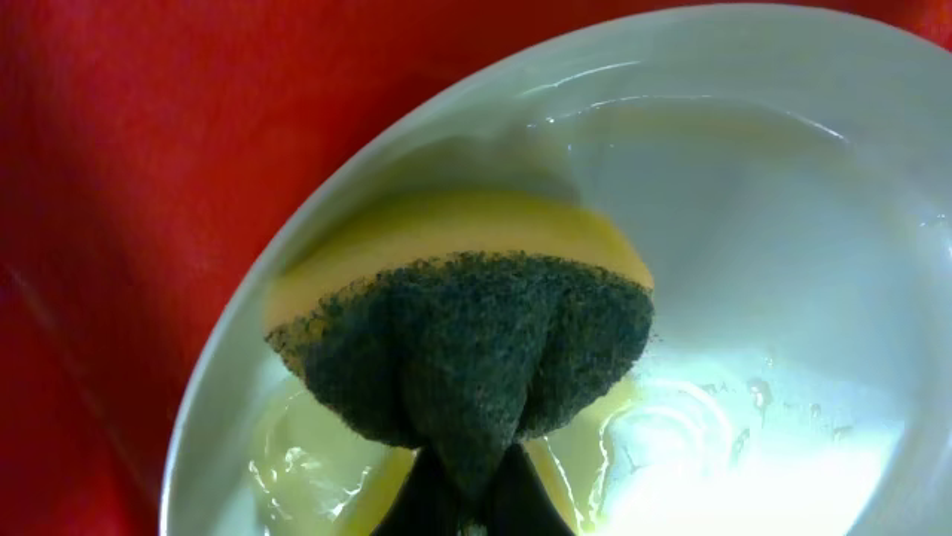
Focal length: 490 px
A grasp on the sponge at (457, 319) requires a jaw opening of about fifty-four millimetres.
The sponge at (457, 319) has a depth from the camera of seventy-one millimetres.
